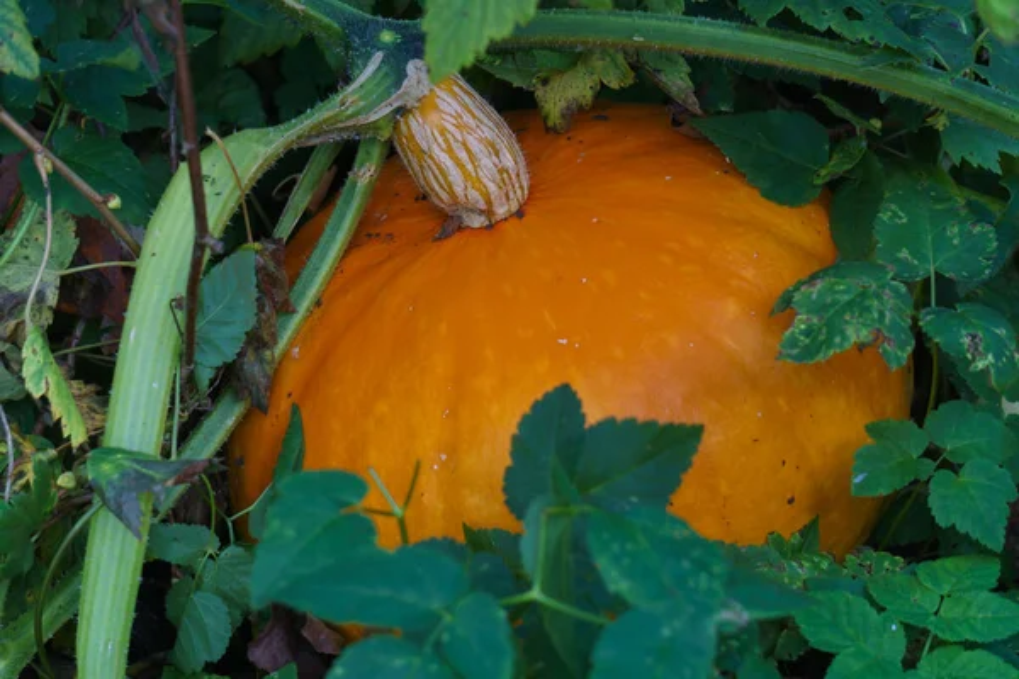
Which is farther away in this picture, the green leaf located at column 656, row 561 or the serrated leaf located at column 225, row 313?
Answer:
serrated leaf
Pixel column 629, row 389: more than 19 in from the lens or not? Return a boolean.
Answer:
true
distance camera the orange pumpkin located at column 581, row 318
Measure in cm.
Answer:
105.3
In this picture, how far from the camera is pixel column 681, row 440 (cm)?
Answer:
86.9
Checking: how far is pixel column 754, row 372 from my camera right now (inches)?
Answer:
41.6
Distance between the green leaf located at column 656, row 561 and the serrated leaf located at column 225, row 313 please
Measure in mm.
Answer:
366
